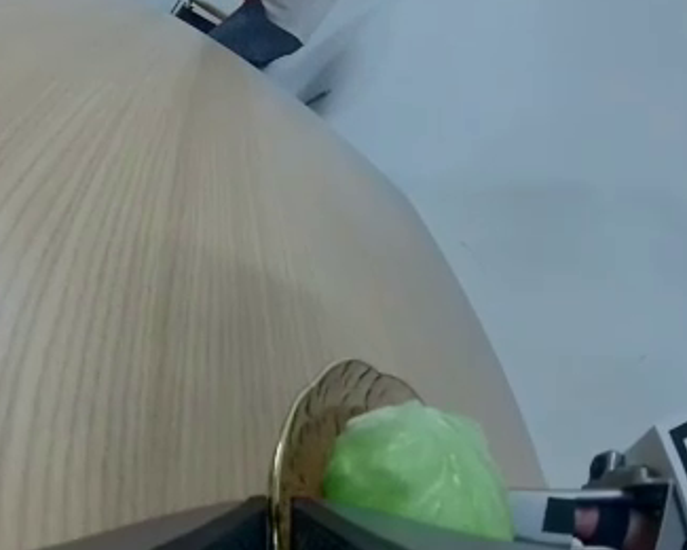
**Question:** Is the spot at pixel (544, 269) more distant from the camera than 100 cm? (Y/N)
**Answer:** N

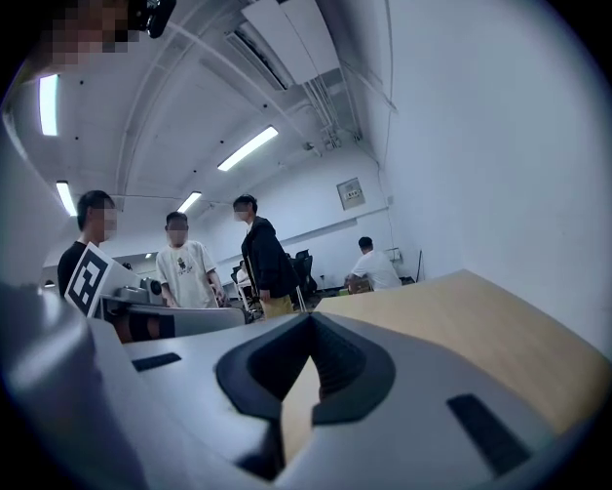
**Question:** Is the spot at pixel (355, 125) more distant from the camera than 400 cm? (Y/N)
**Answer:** N

